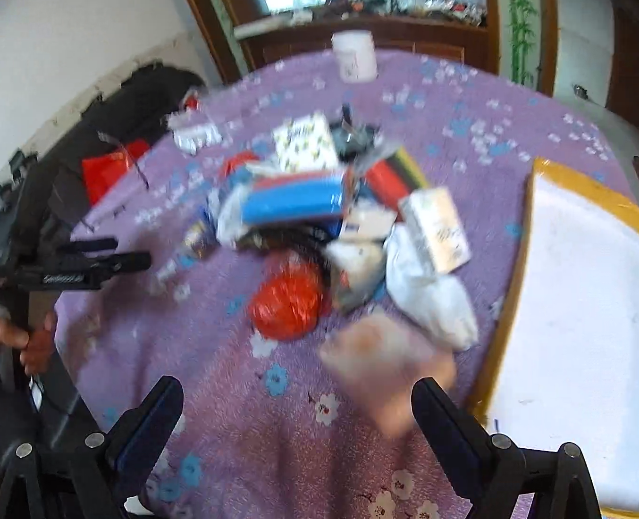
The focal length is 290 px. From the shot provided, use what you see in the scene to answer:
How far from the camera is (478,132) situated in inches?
14.36

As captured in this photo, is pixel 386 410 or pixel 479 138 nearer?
pixel 386 410

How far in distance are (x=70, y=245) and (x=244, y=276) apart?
0.665ft

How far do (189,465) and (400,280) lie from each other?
0.687 feet

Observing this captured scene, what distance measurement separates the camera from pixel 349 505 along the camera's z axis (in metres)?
0.129

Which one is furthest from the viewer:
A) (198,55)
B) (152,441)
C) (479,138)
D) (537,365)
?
(198,55)

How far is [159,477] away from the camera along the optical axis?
147 millimetres

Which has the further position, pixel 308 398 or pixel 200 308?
pixel 200 308

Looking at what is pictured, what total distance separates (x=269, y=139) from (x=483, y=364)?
1.346 feet

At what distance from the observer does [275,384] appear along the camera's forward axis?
0.193m

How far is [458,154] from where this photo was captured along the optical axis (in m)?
0.330

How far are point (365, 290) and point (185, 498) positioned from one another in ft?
0.683

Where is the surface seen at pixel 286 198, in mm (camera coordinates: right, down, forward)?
(-23, -45, 209)

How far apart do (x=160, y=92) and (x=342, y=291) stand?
1.570 m

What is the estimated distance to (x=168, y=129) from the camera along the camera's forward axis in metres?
1.142

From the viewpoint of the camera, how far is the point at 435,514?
0.380 ft

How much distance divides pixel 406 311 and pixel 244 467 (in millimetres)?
158

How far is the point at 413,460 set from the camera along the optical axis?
0.144 metres

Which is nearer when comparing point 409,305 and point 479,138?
point 409,305

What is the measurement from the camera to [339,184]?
0.200 m

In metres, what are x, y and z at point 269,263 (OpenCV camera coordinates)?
(-0.045, 0.003, 0.256)

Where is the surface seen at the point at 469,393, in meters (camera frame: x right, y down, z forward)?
(0.106, 0.088, 0.165)

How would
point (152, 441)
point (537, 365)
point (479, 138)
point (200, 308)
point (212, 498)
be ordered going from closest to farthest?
point (152, 441) < point (212, 498) < point (537, 365) < point (200, 308) < point (479, 138)
